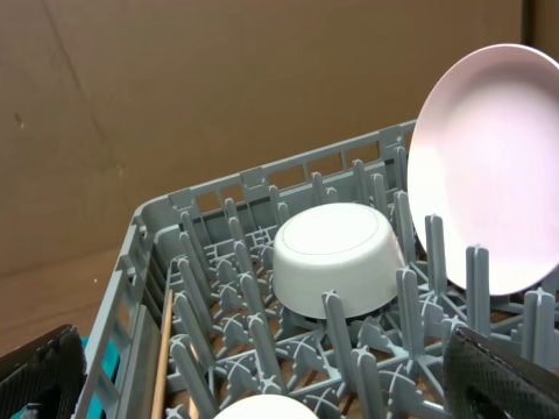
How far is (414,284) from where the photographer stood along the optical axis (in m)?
0.256

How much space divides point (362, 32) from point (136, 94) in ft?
1.098

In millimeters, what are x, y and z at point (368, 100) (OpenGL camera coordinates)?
(136, 167, -584)

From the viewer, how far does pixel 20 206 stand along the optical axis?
56.8 cm

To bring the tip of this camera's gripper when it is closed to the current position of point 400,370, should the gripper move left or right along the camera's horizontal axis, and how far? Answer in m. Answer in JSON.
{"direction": "right", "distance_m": 0.091}

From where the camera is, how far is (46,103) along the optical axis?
0.514 metres

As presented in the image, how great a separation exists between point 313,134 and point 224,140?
140 millimetres

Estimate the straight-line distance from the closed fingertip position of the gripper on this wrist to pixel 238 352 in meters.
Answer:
0.260

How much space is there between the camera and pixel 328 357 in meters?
0.299

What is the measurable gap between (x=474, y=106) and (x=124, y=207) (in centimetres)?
50.2

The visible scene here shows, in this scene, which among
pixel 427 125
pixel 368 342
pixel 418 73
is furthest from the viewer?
pixel 418 73

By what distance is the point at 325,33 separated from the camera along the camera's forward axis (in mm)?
535

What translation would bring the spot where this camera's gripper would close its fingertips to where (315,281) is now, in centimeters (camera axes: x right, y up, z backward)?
(3.1, -1.9, -18.8)

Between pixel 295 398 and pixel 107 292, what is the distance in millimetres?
166

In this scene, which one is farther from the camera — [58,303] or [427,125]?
[58,303]

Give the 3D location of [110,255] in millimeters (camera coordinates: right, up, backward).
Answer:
(-270, -73, -588)

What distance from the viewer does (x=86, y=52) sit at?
497 millimetres

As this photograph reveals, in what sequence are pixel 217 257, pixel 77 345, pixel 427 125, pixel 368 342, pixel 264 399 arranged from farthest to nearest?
pixel 217 257, pixel 427 125, pixel 368 342, pixel 264 399, pixel 77 345

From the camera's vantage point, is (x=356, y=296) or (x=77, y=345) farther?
(x=356, y=296)

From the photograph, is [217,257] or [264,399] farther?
[217,257]

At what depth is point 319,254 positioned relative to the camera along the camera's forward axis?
28.6cm

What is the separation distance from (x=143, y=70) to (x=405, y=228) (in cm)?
40.5

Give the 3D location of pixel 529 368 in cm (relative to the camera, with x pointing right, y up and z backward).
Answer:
(4.7, -3.0, -7.2)

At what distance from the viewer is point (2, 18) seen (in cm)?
46.4

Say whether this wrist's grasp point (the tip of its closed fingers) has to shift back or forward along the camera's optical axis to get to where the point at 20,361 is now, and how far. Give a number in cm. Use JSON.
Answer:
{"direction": "back", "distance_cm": 2.4}

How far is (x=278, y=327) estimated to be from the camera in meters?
0.352

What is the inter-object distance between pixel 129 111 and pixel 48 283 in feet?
0.945
